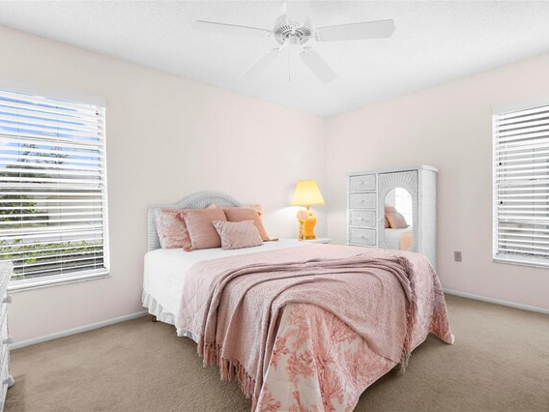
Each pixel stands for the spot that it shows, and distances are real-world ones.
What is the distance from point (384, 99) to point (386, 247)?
2.00 meters

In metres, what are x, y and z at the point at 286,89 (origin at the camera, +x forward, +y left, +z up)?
(3.75, -0.15, 1.43)

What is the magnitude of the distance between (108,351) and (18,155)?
1726mm

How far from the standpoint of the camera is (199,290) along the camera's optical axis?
6.38ft

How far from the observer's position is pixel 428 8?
2.19m

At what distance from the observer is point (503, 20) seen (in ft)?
7.62

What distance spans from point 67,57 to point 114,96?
45 cm

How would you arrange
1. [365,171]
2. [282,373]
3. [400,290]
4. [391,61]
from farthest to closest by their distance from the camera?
1. [365,171]
2. [391,61]
3. [400,290]
4. [282,373]

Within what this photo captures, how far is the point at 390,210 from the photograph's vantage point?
368 cm

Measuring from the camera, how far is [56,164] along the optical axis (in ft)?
8.86

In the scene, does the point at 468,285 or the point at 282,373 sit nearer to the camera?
the point at 282,373

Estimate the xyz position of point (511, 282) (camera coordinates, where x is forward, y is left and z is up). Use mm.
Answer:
(3102, -2468, -798)

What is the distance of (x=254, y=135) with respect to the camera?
4.08 m

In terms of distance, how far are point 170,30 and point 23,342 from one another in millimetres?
2750

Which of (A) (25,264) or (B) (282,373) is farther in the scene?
(A) (25,264)

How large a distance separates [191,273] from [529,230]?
331 centimetres

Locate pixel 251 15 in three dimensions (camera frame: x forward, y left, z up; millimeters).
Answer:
(2288, 166, 1415)

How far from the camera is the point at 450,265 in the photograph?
11.7 feet

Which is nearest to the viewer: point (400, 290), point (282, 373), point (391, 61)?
point (282, 373)

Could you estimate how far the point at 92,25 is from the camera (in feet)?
8.04

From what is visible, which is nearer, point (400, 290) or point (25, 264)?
point (400, 290)

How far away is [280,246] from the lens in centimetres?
308

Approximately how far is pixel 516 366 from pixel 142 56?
390 centimetres
